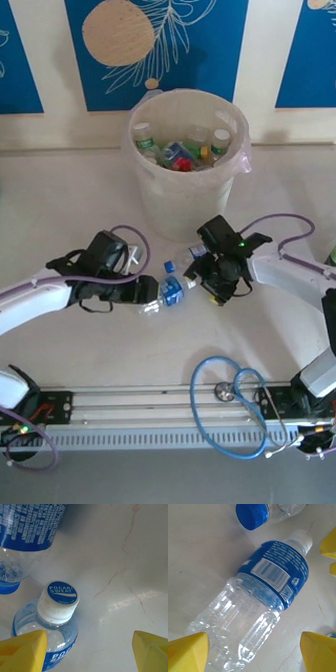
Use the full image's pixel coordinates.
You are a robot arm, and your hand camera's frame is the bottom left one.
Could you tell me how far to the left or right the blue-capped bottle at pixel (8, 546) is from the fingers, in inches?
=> 1.9 to the left
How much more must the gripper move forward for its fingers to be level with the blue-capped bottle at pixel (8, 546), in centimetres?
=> 1.4
